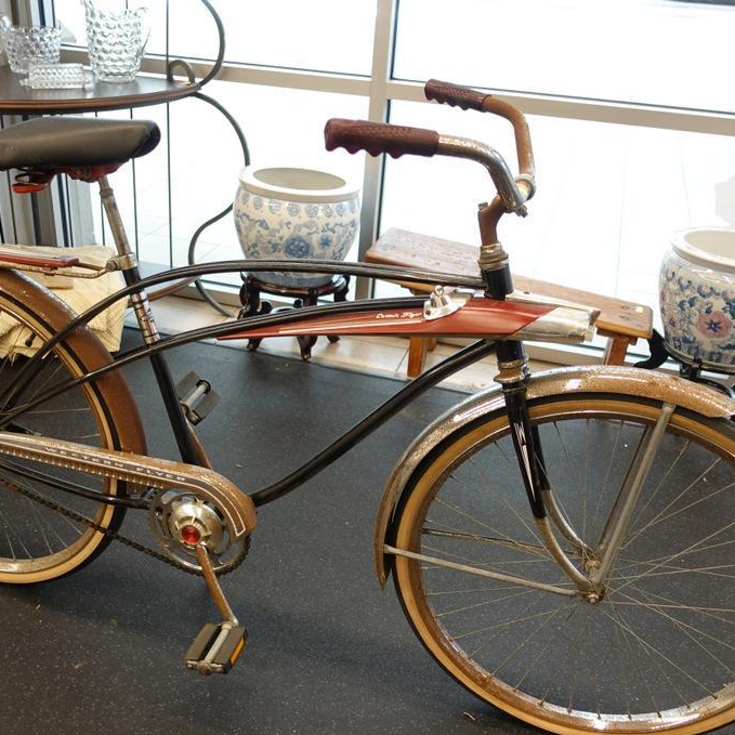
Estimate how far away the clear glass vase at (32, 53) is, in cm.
228.7
